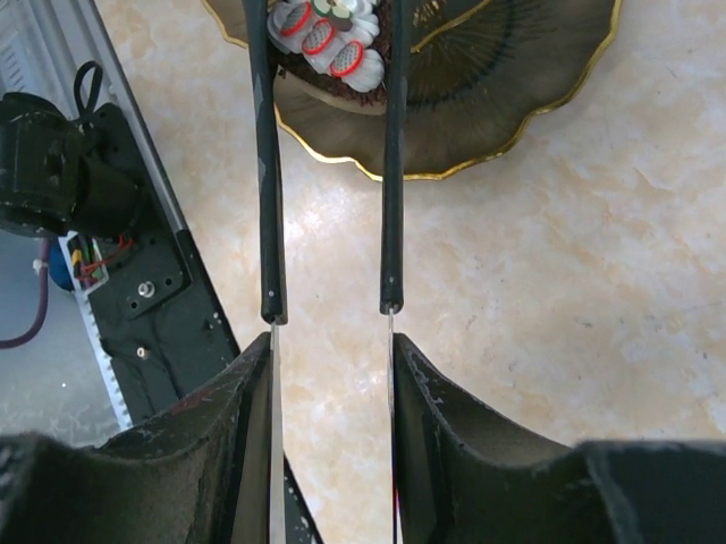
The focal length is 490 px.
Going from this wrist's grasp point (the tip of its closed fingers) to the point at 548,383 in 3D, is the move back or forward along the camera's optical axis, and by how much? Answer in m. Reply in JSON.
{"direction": "forward", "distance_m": 0.165}

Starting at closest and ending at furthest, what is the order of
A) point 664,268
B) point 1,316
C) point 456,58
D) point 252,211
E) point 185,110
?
point 664,268 → point 456,58 → point 252,211 → point 185,110 → point 1,316

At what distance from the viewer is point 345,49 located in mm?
151

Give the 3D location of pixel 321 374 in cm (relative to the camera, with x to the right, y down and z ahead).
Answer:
(-3.1, 7.6, 36.3)

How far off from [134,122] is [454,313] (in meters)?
0.336

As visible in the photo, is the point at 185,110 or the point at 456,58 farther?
the point at 185,110

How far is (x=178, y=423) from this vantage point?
0.080m

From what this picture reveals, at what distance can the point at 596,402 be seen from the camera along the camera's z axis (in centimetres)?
30.3

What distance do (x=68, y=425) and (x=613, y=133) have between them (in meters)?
0.492

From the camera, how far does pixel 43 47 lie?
49.6cm

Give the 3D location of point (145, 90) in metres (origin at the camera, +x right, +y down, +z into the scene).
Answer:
(-0.202, -0.169, 0.448)

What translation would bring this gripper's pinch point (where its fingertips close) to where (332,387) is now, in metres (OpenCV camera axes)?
(-0.014, 0.063, 0.210)

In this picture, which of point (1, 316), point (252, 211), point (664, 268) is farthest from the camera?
point (1, 316)

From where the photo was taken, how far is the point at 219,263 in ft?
1.316

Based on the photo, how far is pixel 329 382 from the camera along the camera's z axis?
36.0 centimetres

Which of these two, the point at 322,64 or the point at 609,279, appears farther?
the point at 609,279

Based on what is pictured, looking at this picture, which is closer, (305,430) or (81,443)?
(305,430)

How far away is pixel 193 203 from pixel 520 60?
27.7 centimetres

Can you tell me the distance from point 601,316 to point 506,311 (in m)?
0.057

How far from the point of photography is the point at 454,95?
34.4 cm

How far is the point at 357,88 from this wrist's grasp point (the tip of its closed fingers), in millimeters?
81

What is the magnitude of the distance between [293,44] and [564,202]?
0.234 meters

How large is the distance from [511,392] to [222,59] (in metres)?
0.357

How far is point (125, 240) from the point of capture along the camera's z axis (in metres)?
0.419

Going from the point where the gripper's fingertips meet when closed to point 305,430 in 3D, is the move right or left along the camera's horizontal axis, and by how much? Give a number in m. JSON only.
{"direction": "left", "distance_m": 0.035}

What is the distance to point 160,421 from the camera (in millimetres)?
82

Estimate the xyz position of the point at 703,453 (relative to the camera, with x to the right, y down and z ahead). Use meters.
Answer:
(0.024, 0.013, 0.035)
